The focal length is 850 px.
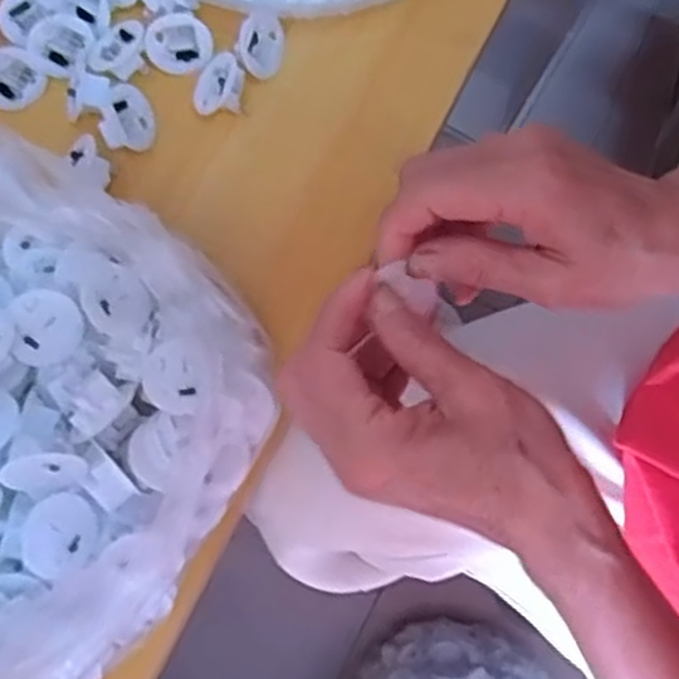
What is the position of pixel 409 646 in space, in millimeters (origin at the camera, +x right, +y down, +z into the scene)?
(68, 285, 825)

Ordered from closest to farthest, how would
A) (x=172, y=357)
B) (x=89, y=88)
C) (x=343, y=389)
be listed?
(x=343, y=389), (x=172, y=357), (x=89, y=88)

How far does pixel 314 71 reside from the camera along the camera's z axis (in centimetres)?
44.1

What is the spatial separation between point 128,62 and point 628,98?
25.96 inches

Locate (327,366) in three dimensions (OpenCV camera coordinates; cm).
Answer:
(-0.3, 0.8, 29.4)

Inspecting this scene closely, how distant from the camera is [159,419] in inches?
14.59

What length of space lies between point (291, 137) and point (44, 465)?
0.668ft

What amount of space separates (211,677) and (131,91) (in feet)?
2.189

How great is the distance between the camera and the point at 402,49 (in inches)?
17.53

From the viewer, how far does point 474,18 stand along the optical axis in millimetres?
444

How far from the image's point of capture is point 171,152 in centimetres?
43.2

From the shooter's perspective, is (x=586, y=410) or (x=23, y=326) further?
(x=586, y=410)

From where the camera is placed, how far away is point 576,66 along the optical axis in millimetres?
940

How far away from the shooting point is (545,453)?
0.946 feet

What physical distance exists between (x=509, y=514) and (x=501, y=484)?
0.012 m

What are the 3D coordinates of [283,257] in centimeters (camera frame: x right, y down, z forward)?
(-2.8, -4.5, 44.7)

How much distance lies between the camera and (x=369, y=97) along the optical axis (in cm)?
44.9

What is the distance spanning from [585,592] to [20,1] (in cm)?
38.0

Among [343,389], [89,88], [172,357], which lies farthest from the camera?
[89,88]

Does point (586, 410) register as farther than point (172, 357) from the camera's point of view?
Yes

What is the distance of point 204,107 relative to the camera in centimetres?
42.0

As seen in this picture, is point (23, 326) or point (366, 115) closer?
point (23, 326)

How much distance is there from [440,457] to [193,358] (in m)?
0.133
